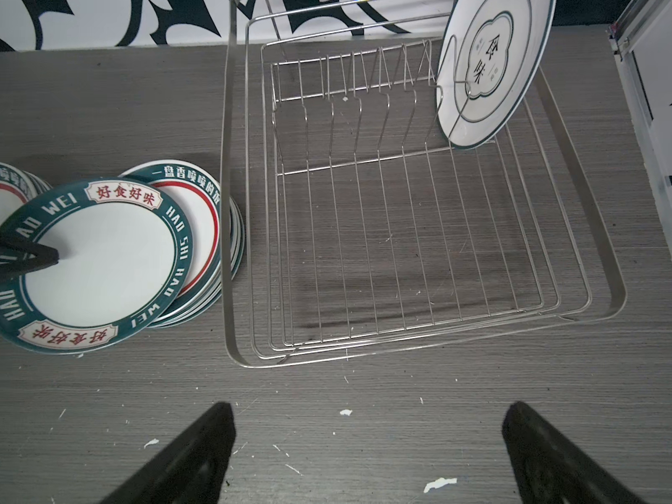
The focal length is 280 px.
Question: Identify the one nearer the gripper fingertips: the plate seen at (x=116, y=226) or the dish rack seen at (x=416, y=244).
Answer: The dish rack.

